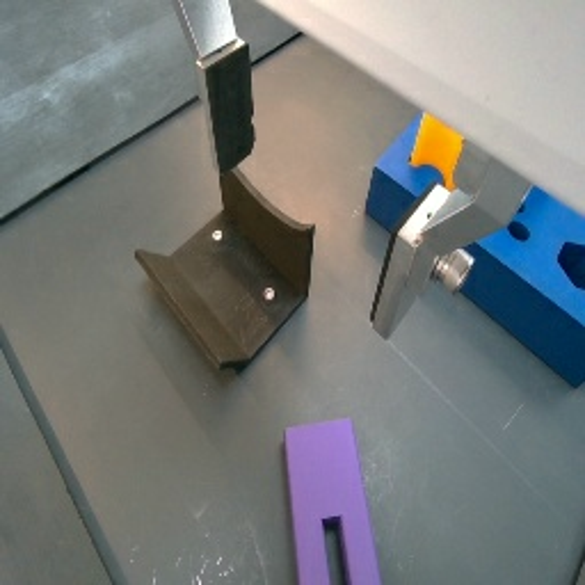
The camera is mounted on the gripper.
Question: Is it the case that the surface at 81,234 is closer to the camera than the surface at 501,373? Reply YES or NO.
Answer: NO.

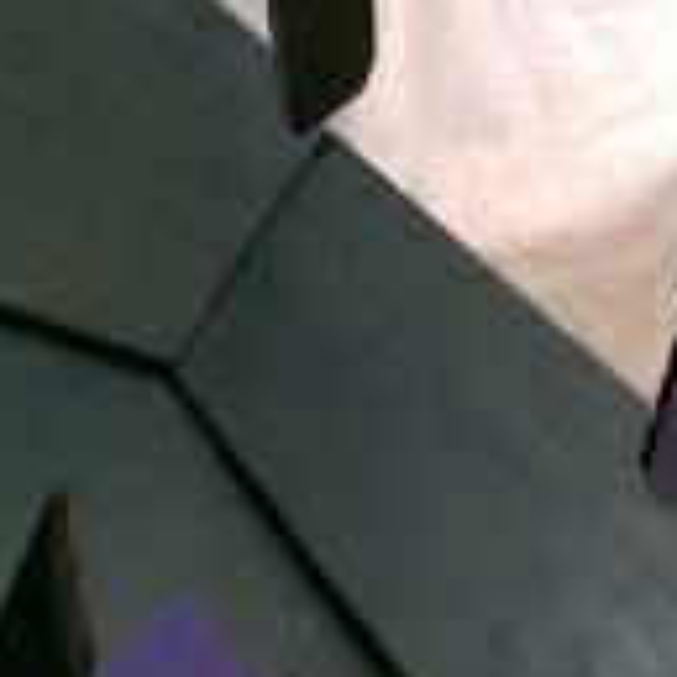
Question: Is it the case that the surface at 543,390 is closer to the camera than the surface at 186,49? Reply YES or NO.
Answer: YES.

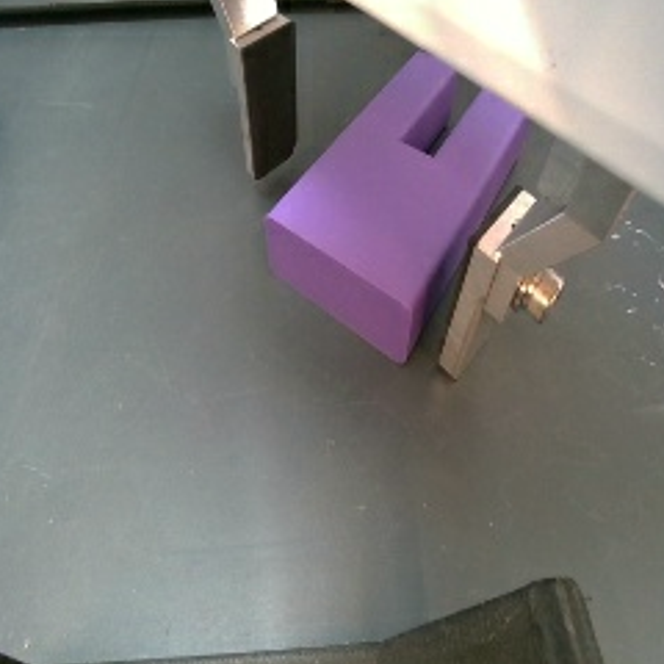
Question: Is it the case that the surface at 540,416 is closer to the camera than the surface at 9,278? Reply YES or NO.
Answer: YES.

